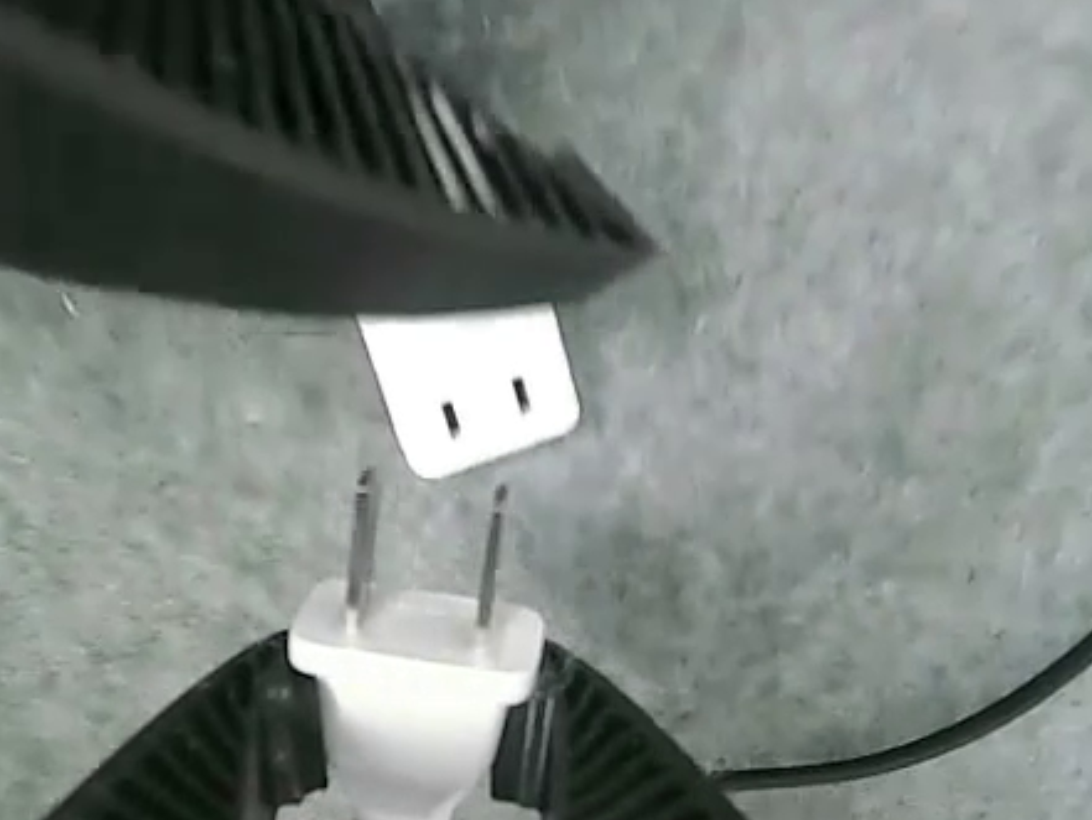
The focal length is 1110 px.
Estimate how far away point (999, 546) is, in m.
0.224
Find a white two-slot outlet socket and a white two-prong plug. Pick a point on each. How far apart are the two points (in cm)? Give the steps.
White two-slot outlet socket: pixel (474, 385), depth: about 17.8 cm
White two-prong plug: pixel (419, 670), depth: about 11.2 cm
Difference across the image: about 3.5 cm
Depth difference = 17.8 - 11.2 = 6.6 cm
Total distance = sqrt(difference across the image^2 + depth difference^2) = sqrt(3.5^2 + 6.6^2) = 7.5 cm
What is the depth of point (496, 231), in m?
0.089
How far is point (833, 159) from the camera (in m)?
0.192
